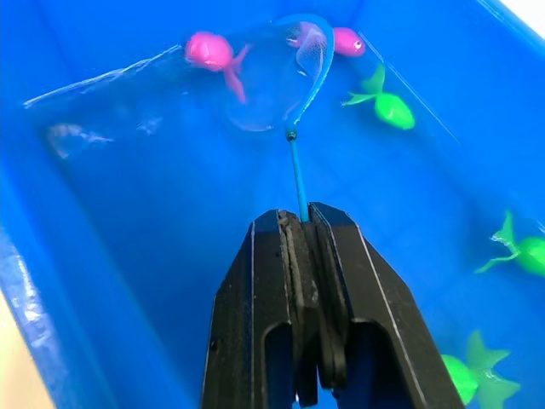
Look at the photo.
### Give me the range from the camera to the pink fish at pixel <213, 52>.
~0.167 m

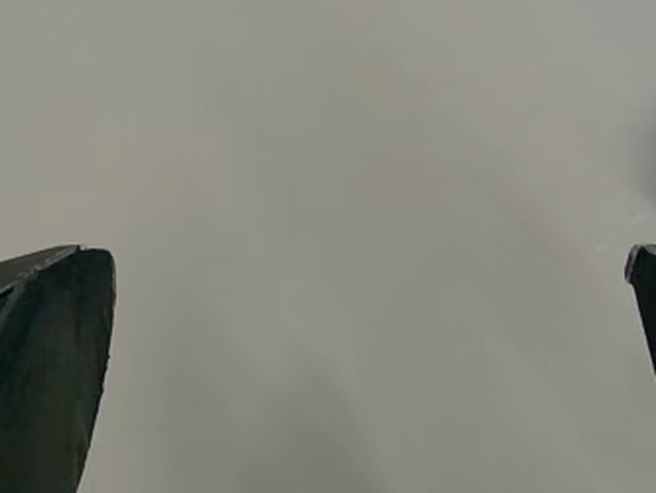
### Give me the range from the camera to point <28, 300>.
~0.073 m

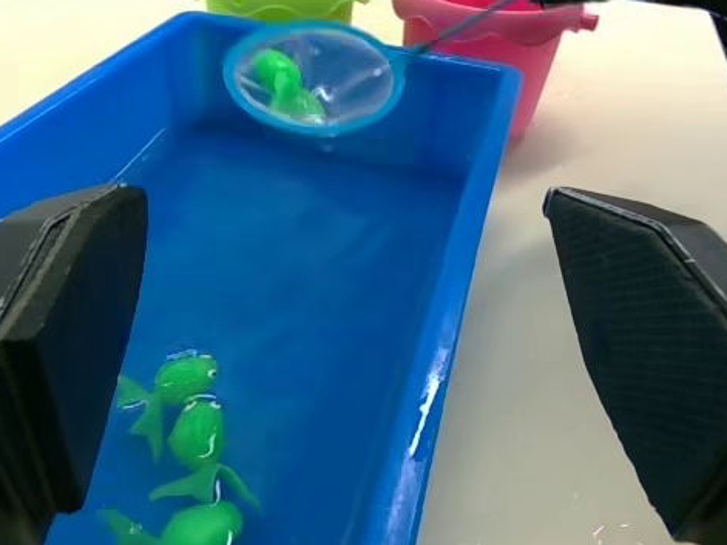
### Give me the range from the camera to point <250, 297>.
~0.263 m

